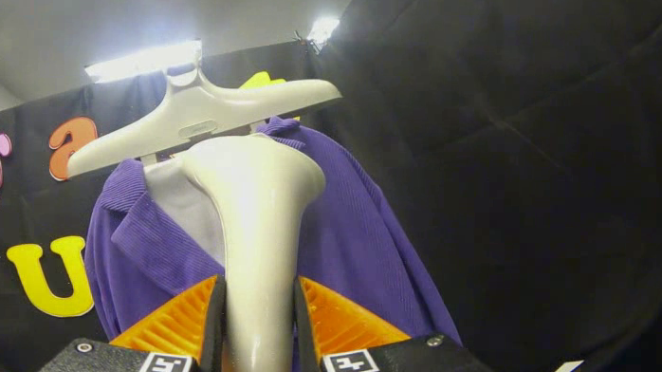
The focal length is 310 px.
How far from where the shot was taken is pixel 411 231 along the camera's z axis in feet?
3.29

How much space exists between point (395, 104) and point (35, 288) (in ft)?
4.35

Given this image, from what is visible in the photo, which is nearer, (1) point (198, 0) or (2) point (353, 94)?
(2) point (353, 94)

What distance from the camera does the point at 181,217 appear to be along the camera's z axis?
0.981ft

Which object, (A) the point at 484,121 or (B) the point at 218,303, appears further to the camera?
(A) the point at 484,121

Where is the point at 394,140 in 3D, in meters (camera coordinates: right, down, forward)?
(0.210, -0.161, 0.997)

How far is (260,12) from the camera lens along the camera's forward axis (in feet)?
7.49

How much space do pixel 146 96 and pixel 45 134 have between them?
405 mm

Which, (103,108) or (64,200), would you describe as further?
(103,108)

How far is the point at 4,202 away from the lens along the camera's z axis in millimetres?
571

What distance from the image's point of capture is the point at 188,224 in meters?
0.30

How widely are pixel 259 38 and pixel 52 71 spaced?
206.5 cm

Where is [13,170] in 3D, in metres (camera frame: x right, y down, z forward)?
(-0.996, -0.005, 0.606)

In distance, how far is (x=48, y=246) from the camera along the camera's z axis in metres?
0.63

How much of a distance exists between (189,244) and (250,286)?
0.19 m

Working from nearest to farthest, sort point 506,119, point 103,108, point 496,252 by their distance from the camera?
point 506,119, point 496,252, point 103,108

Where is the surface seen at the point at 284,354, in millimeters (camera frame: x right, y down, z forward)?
(-15, 87, 119)

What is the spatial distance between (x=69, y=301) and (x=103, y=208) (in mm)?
712

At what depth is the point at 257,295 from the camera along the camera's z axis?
0.13m

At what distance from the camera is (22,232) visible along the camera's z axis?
59.0 centimetres

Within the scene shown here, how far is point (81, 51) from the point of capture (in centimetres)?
166.4

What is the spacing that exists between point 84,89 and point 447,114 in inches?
47.02

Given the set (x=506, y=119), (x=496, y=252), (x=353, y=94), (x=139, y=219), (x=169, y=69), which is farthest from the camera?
(x=353, y=94)
